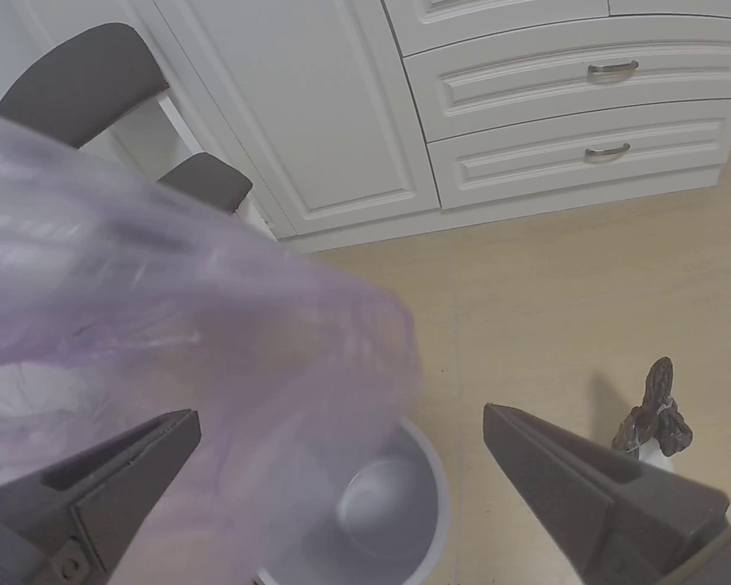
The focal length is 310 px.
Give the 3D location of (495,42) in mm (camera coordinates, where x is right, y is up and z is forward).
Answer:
(236, 420, 421)

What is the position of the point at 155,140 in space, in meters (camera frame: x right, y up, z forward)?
(-0.527, 0.374, 0.621)

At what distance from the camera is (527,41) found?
40.8 cm

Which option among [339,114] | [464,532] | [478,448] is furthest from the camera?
[339,114]

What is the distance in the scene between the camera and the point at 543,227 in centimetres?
69.8

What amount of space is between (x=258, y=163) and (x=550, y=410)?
780mm

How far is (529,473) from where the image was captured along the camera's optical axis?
7.5 cm

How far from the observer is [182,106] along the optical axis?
550mm

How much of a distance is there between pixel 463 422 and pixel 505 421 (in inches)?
18.90

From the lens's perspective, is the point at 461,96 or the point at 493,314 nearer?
the point at 461,96

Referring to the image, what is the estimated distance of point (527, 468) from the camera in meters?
0.076

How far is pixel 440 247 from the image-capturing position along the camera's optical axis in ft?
2.538

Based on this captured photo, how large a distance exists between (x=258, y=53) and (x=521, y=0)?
0.484 m

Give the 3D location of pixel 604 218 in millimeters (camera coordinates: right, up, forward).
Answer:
(584, 163, 645)

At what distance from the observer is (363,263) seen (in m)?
0.828

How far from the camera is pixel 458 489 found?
0.449 metres

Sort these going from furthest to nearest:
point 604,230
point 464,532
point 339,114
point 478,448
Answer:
point 604,230 > point 339,114 > point 478,448 > point 464,532

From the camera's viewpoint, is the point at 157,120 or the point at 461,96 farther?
the point at 157,120

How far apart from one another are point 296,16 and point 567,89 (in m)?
0.520

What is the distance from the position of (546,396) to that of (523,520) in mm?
202

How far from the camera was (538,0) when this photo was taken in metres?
0.350

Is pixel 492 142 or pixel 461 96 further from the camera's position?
pixel 492 142

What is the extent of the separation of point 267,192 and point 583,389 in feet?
2.627
